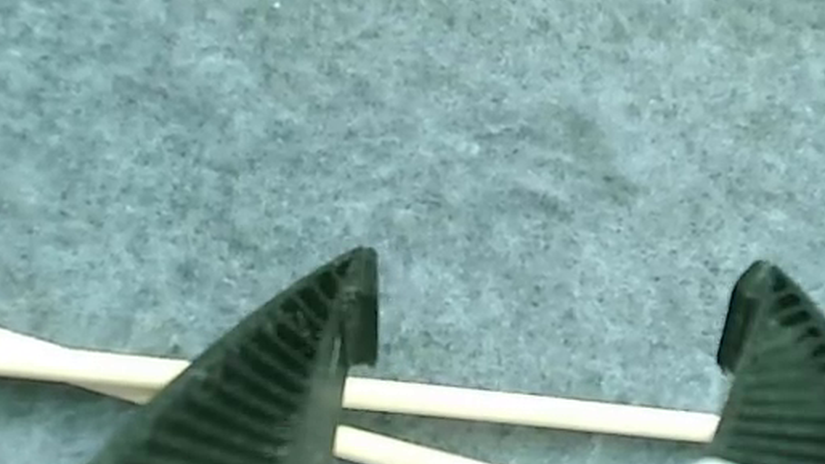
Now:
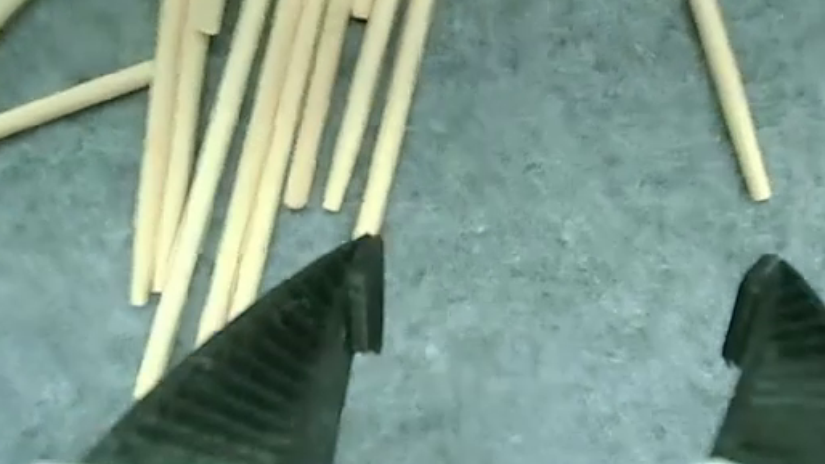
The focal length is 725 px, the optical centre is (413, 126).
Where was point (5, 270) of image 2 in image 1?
out of view
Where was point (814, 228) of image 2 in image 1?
out of view
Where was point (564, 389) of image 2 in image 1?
out of view
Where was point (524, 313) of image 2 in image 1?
out of view
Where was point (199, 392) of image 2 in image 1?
on the gripper
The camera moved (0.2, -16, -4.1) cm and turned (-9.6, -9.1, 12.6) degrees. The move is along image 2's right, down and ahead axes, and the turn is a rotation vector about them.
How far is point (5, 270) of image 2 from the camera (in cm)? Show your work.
Match in image 1: out of view, so can't triangulate
Estimated depth ≈ 21.0 cm
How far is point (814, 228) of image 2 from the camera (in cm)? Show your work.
Match in image 1: out of view, so can't triangulate
Estimated depth ≈ 18.9 cm
